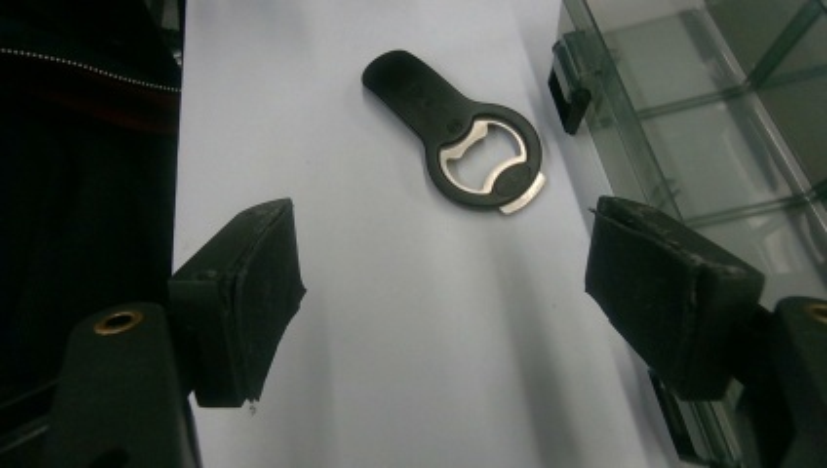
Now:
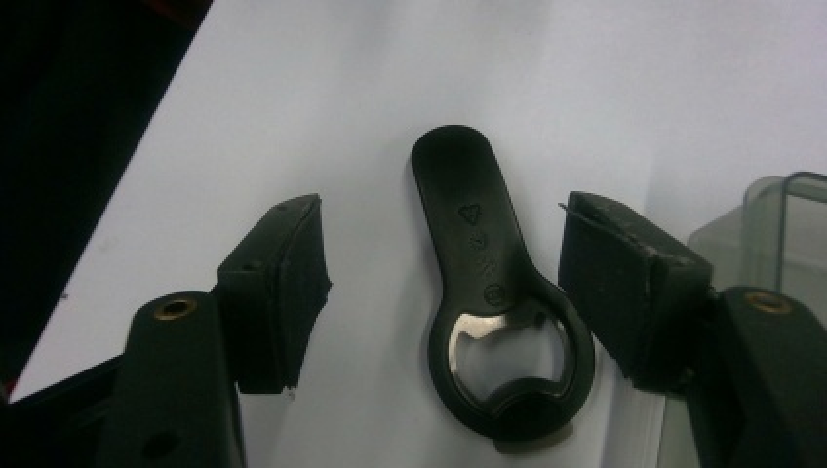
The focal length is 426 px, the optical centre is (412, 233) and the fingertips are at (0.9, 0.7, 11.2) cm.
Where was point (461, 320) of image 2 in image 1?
[443, 153]
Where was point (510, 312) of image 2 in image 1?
[469, 134]
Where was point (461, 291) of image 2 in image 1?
[433, 135]
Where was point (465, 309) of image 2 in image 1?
[440, 144]
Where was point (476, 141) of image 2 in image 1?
[402, 55]
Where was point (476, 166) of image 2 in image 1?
[407, 67]
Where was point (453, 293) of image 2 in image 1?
[429, 139]
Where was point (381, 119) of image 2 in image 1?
[334, 79]
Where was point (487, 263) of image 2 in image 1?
[440, 110]
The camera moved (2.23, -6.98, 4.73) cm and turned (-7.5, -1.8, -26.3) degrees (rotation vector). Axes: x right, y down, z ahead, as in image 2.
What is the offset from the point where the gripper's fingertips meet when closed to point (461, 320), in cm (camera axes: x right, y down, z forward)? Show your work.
In image 1: (443, 153)
Lens distortion: small
Corrected for the turn = (443, 153) rotated by (7.5, 1.8, 26.3) degrees = (503, 121)
Shift in y = 121 - 320 = -199 px
Pixels from centre = 121 - 233 = -112 px
Depth = (focal length * move down - pixels from centre * move ahead) / shift = (426 * (-6.98) - (-112) * 4.73) / (-199) = (-2973.48 - (-529.76)) / (-199) = -2443.72 / (-199) = 12.3 cm
Right of the camera = (x - centre x) * depth / focal length = (461 - 412) * 12.3 / 426 = 1.4 cm
Down from the camera = (y - centre y) * depth / focal length = (320 - 233) * 12.3 / 426 = 2.5 cm
From the fingertips = (right, down, depth) - fingertips = (1.4, 2.5, 12.3) - (0.9, 0.7, 11.2) = (0.5, 1.8, 1.1) cm
Between the fingers? no
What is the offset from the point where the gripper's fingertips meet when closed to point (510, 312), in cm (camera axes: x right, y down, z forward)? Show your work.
In image 1: (469, 134)
Lens distortion: small
Corrected for the turn = (469, 134) rotated by (7.5, 1.8, 26.3) degrees = (537, 115)
Shift in y = 115 - 312 = -197 px
Pixels from centre = 115 - 233 = -118 px
Depth = (focal length * move down - pixels from centre * move ahead) / shift = (426 * (-6.98) - (-118) * 4.73) / (-197) = (-2973.48 - (-558.14)) / (-197) = -2415.34 / (-197) = 12.3 cm
Right of the camera = (x - centre x) * depth / focal length = (510 - 412) * 12.3 / 426 = 2.8 cm
Down from the camera = (y - centre y) * depth / focal length = (312 - 233) * 12.3 / 426 = 2.3 cm
From the fingertips = (right, down, depth) - fingertips = (2.8, 2.3, 12.3) - (0.9, 0.7, 11.2) = (1.9, 1.6, 1.1) cm
Between the fingers? no
